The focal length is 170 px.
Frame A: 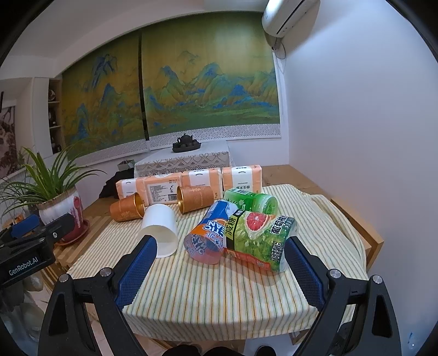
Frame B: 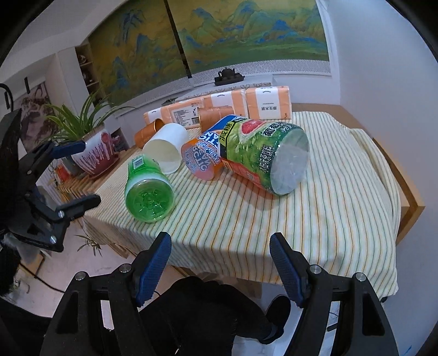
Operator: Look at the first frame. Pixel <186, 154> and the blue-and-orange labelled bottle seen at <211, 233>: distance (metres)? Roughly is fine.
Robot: 1.0
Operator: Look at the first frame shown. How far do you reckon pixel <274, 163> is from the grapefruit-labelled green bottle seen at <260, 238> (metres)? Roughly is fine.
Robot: 1.8
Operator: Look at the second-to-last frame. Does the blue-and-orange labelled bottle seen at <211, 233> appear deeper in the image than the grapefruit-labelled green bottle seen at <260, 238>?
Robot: Yep
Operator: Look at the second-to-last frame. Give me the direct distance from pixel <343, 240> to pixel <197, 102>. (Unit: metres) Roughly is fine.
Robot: 1.7
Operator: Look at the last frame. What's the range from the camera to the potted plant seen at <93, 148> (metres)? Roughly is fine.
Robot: 0.4
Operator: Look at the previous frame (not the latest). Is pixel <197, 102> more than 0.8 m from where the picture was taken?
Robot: Yep
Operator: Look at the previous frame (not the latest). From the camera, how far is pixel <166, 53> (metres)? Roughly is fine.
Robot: 1.3
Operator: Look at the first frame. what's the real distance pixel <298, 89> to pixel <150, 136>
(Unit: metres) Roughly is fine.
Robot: 1.6
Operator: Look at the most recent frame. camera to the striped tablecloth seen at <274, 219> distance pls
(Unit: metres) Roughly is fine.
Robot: 0.2
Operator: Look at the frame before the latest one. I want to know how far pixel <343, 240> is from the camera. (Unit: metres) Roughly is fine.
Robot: 0.3
